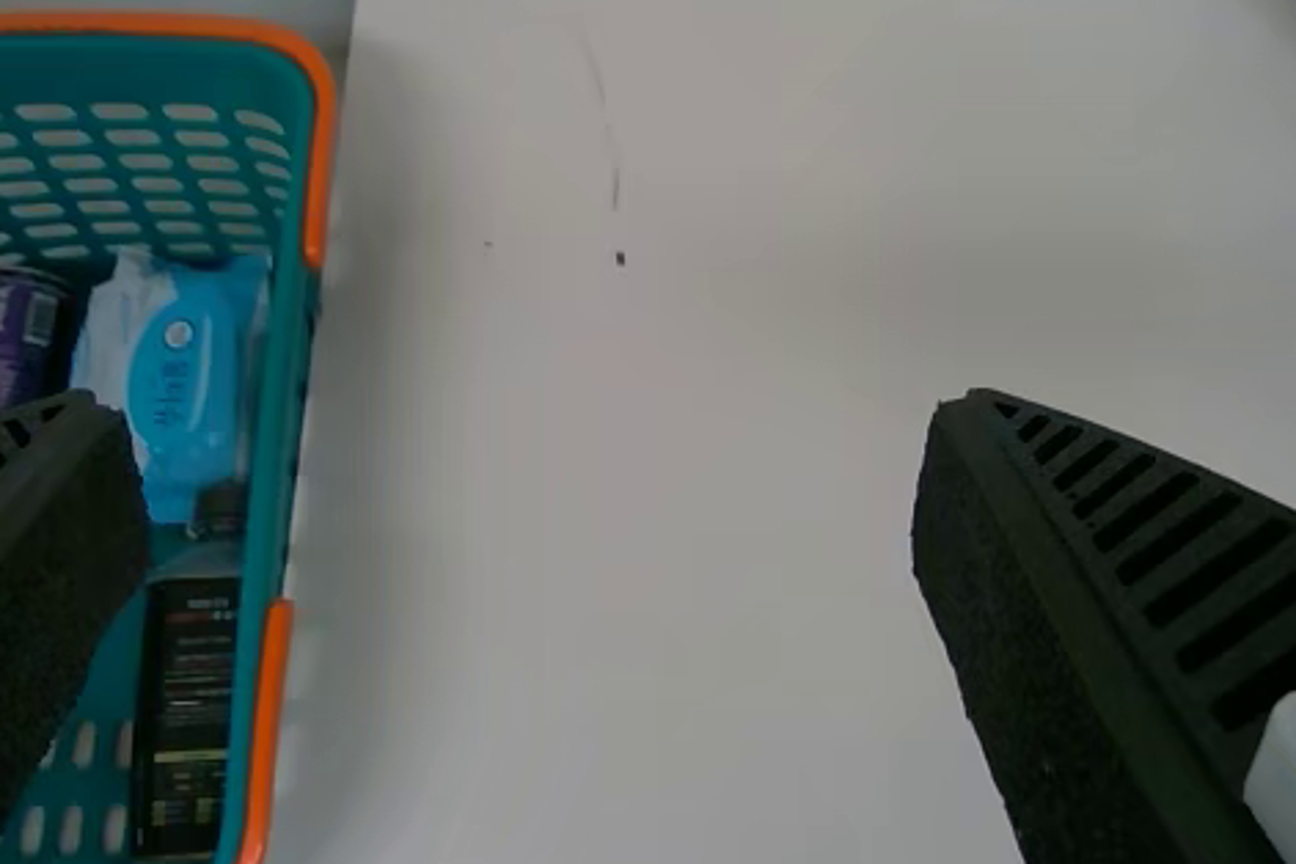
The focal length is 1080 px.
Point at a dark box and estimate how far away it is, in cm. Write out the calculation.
Position in the image: (185, 716)
Endpoints: (174, 860), (191, 577)
Apparent size = √((191 − 174)² + (860 − 577)²) = 284 px
Actual size ≈ 11.4 cm
Depth = focal length × actual size / apparent size = 1080 × 11.4 / 284 = 43.4 cm
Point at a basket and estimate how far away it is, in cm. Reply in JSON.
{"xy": [298, 345], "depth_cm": 38.2}
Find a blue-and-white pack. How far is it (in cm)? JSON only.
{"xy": [185, 386], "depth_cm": 49.0}
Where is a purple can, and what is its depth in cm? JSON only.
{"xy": [4, 339], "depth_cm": 52.5}
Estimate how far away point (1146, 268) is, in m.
0.47
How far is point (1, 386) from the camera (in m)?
0.52
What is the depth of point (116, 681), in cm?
48.1
